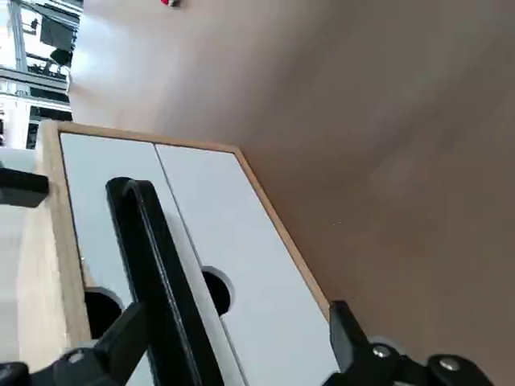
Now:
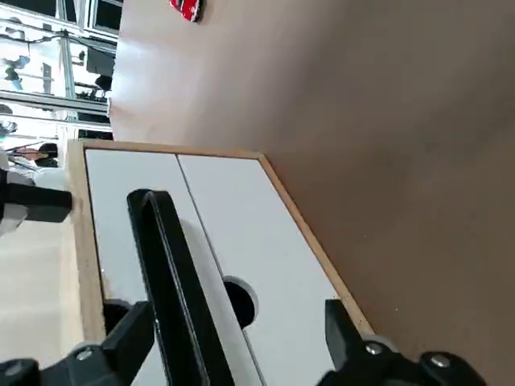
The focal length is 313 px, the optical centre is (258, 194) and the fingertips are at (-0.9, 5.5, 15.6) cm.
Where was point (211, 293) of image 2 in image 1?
[193, 282]
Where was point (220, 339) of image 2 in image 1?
[205, 329]
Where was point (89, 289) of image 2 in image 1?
[70, 279]
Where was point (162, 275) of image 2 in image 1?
[145, 264]
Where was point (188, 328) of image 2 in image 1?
[174, 315]
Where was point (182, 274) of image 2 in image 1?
[167, 264]
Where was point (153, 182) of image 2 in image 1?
[130, 170]
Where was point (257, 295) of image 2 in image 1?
[234, 287]
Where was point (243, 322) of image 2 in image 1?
[220, 310]
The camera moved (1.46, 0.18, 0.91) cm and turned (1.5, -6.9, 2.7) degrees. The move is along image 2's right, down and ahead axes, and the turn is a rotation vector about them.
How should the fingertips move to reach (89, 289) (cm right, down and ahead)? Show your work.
In image 1: (70, 279)
Lens distortion: small
With the camera's turn undone = (70, 279) rotated by (-1.5, 6.9, -2.7) degrees = (121, 290)
Disparity in x = 121 - 89 = 32 px
Pixels from centre = 121 - 258 = -137 px
Depth = (focal length * move right - pixels from centre * move ahead) / disparity = (313 * 1.46 - (-137) * 0.91) / 32 = (456.98 - (-124.67)) / 32 = 581.65 / 32 = 18.2 cm
Right of the camera = (x - centre x) * depth / focal length = (89 - 258) * 18.2 / 313 = -9.8 cm
Down from the camera = (y - centre y) * depth / focal length = (289 - 194) * 18.2 / 313 = 5.5 cm
Offset = (right, down, depth) - fingertips = (-9.8, 5.5, 18.2) - (-0.9, 5.5, 15.6) = (-8.9, 0.0, 2.6) cm
If I closed now, would that point be between the fingertips? no
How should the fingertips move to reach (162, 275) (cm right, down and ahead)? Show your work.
In image 1: (145, 264)
Lens distortion: small
With the camera's turn undone = (145, 264) rotated by (-1.5, 6.9, -2.7) degrees = (189, 274)
Disparity in x = 189 - 162 = 27 px
Pixels from centre = 189 - 258 = -69 px
Depth = (focal length * move right - pixels from centre * move ahead) / disparity = (313 * 1.46 - (-69) * 0.91) / 27 = (456.98 - (-62.79)) / 27 = 519.77 / 27 = 19.3 cm
Right of the camera = (x - centre x) * depth / focal length = (162 - 258) * 19.3 / 313 = -5.9 cm
Down from the camera = (y - centre y) * depth / focal length = (275 - 194) * 19.3 / 313 = 5.0 cm
Offset = (right, down, depth) - fingertips = (-5.9, 5.0, 19.3) - (-0.9, 5.5, 15.6) = (-5.0, -0.5, 3.7) cm
If I closed now, would that point be between the fingertips? no
